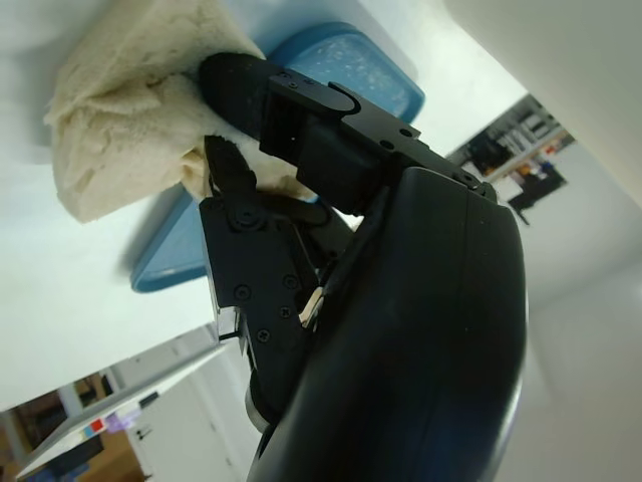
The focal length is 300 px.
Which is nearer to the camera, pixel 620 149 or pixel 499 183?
pixel 620 149

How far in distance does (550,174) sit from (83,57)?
4176 mm

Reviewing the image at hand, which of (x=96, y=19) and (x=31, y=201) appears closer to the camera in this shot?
(x=96, y=19)

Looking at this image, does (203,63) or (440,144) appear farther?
(440,144)

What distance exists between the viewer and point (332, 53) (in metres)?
0.152

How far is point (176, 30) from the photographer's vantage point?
0.315 ft

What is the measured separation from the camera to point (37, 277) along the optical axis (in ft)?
0.608

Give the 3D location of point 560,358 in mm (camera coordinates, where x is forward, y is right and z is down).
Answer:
(3260, 2752, 1353)

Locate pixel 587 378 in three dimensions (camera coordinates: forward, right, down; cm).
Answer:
(292.8, 277.1, 142.0)

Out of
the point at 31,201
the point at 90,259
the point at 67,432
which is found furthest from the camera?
the point at 67,432

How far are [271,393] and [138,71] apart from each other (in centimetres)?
10.7

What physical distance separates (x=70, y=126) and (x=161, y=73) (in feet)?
0.111

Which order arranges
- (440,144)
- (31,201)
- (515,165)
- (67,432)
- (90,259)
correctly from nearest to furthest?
(31,201) < (90,259) < (440,144) < (67,432) < (515,165)

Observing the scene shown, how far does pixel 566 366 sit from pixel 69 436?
423.2 centimetres

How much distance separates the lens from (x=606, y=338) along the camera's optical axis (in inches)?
120.66

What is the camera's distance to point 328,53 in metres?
0.151

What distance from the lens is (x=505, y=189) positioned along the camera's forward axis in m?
3.293

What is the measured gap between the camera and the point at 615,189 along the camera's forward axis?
3313 millimetres

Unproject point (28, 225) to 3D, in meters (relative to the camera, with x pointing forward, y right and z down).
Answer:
(0.146, -0.139, -0.005)

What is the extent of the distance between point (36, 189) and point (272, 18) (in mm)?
127

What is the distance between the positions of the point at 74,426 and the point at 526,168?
4.146 metres

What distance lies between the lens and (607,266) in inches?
136.85

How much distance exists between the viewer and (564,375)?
311.1cm
